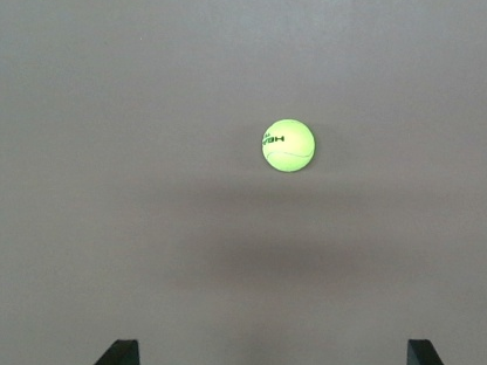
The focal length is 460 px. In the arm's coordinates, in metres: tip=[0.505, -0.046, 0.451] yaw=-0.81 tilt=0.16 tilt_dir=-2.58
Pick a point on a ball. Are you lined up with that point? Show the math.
Ball: at (288, 145)
Where the gripper would land: (305, 147)
Gap right in the picture: about -0.021 m
Gap up in the picture: about 0.003 m
Picture right, in the arm's axes = (cos(yaw), sin(yaw)) = (cos(-0.81), sin(-0.81)) = (0.689, -0.724)
Picture up, in the arm's axes = (-sin(yaw), cos(yaw)) = (0.724, 0.689)
Move = gap right * picture right + gap up * picture up = -0.021 * (0.689, -0.724) + 0.003 * (0.724, 0.689) = (-0.012, 0.017) m
Target = tip + move = (0.505, -0.046) + (-0.012, 0.017) = (0.493, -0.029) m
Distance to move = sqrt((-0.012)^2 + 0.017^2) = 0.021 m
Lined up (within 0.02 m)? 0.021 >= 0.02, so no
